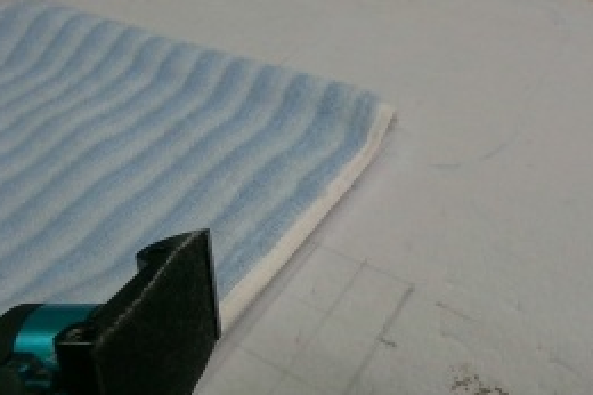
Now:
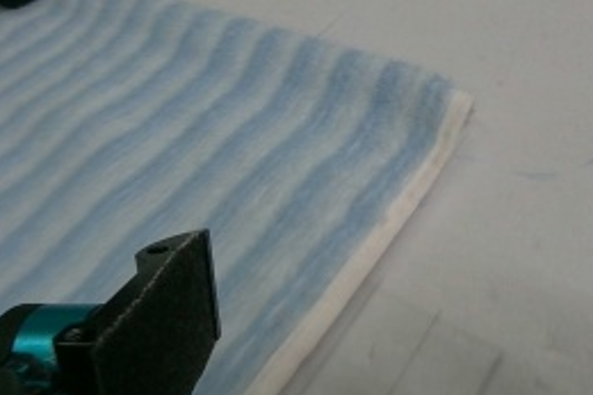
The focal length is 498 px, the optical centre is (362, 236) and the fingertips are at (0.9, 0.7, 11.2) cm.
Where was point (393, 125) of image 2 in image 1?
[334, 129]
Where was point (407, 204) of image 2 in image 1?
[343, 183]
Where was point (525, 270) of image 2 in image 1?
[433, 230]
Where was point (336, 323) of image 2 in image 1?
[286, 265]
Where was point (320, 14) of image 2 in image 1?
[278, 51]
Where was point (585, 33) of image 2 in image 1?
[487, 66]
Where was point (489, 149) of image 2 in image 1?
[408, 148]
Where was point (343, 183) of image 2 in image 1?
[293, 169]
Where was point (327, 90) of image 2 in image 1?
[282, 103]
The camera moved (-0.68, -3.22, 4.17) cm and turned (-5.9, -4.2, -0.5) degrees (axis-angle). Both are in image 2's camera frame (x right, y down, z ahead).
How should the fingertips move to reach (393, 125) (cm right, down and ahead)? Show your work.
Match in image 1: (334, 129)
Lens distortion: small
Without the rotation = (334, 129) rotated by (5.9, 4.2, 0.5) degrees = (371, 74)
Disparity in y = 74 - 125 = -51 px
Pixels from centre = 74 - 236 = -162 px
Depth = (focal length * move down - pixels from centre * move ahead) / disparity = (498 * (-3.22) - (-162) * 4.17) / (-51) = (-1603.56 - (-675.54)) / (-51) = -928.02 / (-51) = 18.2 cm
Right of the camera = (x - centre x) * depth / focal length = (393 - 362) * 18.2 / 498 = 1.1 cm
Down from the camera = (y - centre y) * depth / focal length = (125 - 236) * 18.2 / 498 = -4.1 cm
From the fingertips = (right, down, depth) - fingertips = (1.1, -4.1, 18.2) - (0.9, 0.7, 11.2) = (0.2, -4.8, 7.0) cm
Would closing now pinch that exact spot? no
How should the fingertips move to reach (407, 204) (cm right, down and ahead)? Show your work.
Match in image 1: (343, 183)
Lens distortion: small
Without the rotation = (343, 183) rotated by (5.9, 4.2, 0.5) degrees = (380, 130)
Disparity in y = 130 - 204 = -74 px
Pixels from centre = 130 - 236 = -106 px
Depth = (focal length * move down - pixels from centre * move ahead) / disparity = (498 * (-3.22) - (-106) * 4.17) / (-74) = (-1603.56 - (-442.02)) / (-74) = -1161.54 / (-74) = 15.7 cm
Right of the camera = (x - centre x) * depth / focal length = (407 - 362) * 15.7 / 498 = 1.4 cm
Down from the camera = (y - centre y) * depth / focal length = (204 - 236) * 15.7 / 498 = -1.0 cm
From the fingertips = (right, down, depth) - fingertips = (1.4, -1.0, 15.7) - (0.9, 0.7, 11.2) = (0.5, -1.7, 4.5) cm
Would closing now pinch that exact spot? no
